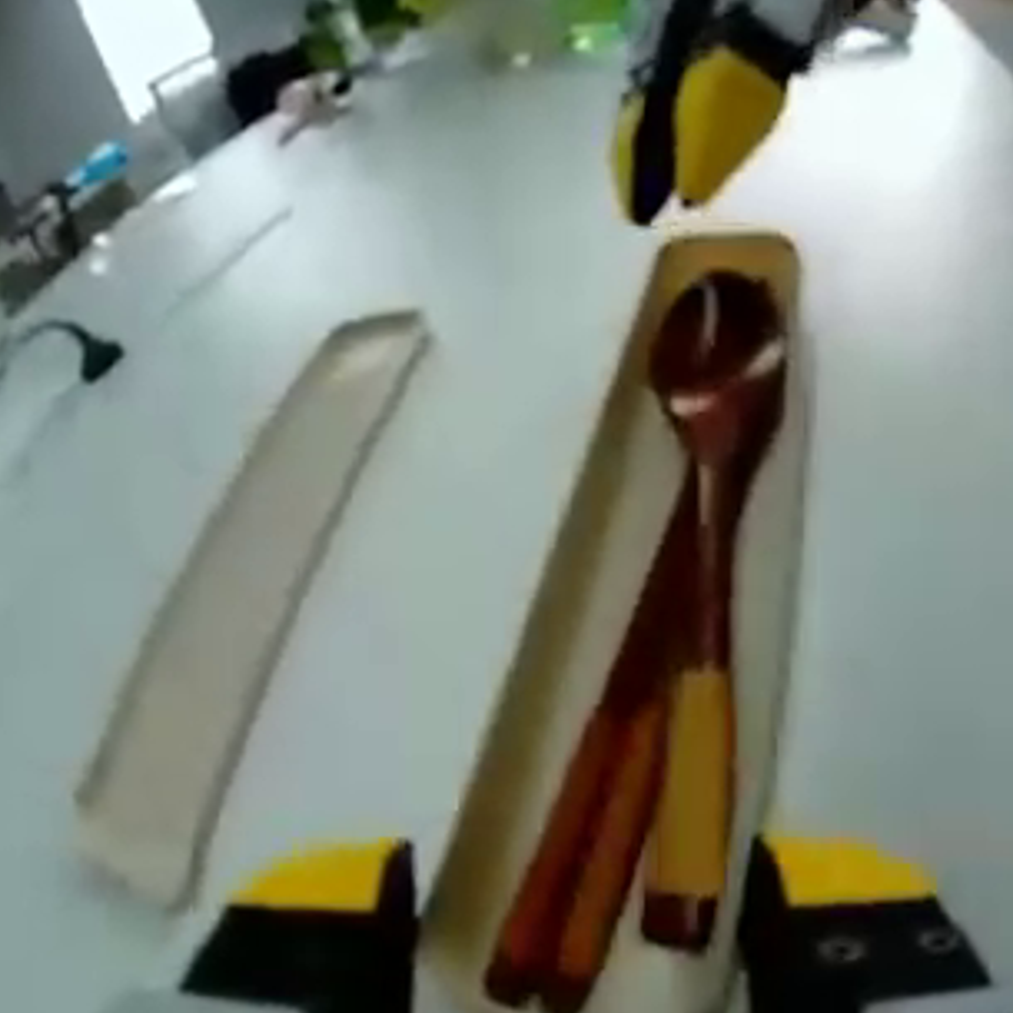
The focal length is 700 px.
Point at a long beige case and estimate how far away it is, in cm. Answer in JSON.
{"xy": [655, 994], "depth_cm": 10.8}
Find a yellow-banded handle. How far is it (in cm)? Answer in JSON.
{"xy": [692, 818], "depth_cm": 12.3}
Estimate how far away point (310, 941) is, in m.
0.074
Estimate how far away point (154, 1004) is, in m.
0.053
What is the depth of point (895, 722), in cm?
13.2
